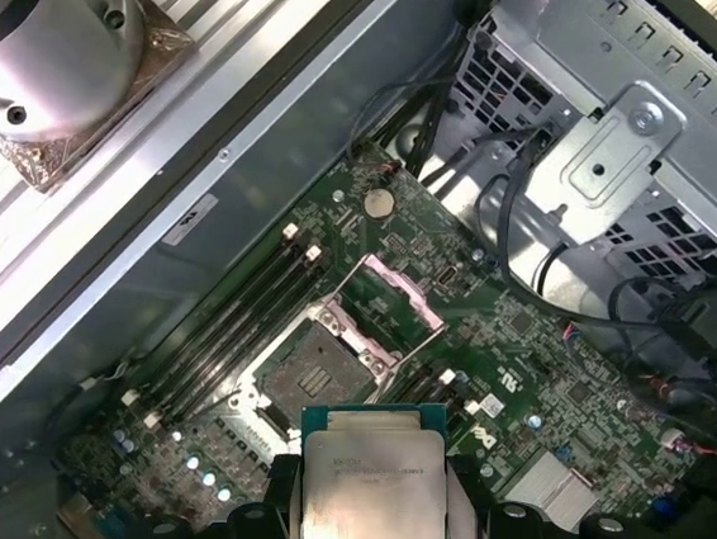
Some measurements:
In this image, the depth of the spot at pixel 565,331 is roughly 315 mm.
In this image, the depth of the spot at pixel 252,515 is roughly 108 mm.
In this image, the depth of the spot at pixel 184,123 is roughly 367 mm.
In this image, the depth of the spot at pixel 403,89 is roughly 341 mm.
